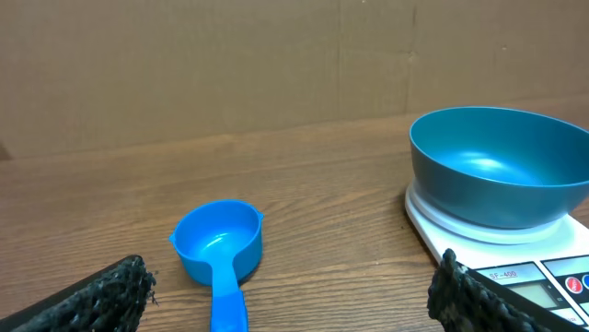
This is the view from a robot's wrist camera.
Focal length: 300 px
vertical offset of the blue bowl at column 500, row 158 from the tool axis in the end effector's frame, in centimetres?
Down: 7.4 centimetres.
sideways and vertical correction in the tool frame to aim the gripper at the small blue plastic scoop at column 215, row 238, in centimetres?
Left: 8.8 centimetres, then down: 14.4 centimetres.
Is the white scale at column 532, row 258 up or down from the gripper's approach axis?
Down.
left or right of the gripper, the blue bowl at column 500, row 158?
Right.
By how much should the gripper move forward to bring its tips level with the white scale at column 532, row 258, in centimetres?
13.1 centimetres.
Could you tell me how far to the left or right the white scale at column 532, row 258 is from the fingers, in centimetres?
Right: 21.2 centimetres.
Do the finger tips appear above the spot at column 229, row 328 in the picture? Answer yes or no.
Yes.
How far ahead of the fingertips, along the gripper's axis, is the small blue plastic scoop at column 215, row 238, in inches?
7.5 inches.
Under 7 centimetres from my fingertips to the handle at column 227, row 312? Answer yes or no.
No.
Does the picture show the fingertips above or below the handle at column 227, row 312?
Above.
